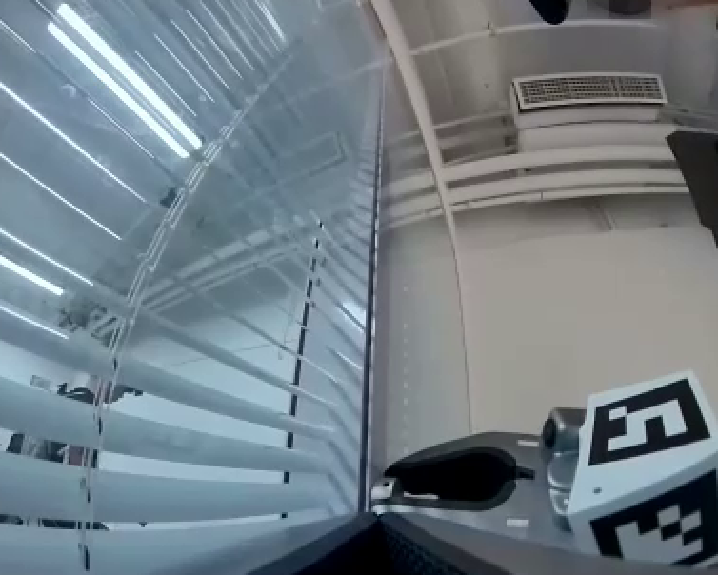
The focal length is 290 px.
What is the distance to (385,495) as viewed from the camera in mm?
159

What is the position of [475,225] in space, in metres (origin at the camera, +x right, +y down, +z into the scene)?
(0.853, -0.485, 2.096)

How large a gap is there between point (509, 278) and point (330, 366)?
1797 mm

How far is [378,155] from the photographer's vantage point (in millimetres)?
381

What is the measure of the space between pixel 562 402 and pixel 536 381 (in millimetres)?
177

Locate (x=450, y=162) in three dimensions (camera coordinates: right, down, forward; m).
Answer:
(0.644, -0.924, 2.040)

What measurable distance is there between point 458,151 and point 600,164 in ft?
3.162

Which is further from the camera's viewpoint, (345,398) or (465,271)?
(465,271)

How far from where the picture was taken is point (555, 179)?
5.185ft

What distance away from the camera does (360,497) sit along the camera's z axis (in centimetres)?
15.9

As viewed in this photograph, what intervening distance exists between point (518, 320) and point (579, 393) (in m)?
0.528

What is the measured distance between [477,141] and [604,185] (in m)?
0.909

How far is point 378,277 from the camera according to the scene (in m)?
0.266

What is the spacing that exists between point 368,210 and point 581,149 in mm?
1862

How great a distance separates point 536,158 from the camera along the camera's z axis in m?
1.524

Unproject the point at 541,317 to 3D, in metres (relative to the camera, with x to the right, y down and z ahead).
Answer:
(1.060, 0.130, 1.499)

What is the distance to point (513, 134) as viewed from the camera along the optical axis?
1.871 metres

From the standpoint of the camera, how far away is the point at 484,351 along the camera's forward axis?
1495 millimetres

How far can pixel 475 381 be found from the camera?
1.406 metres
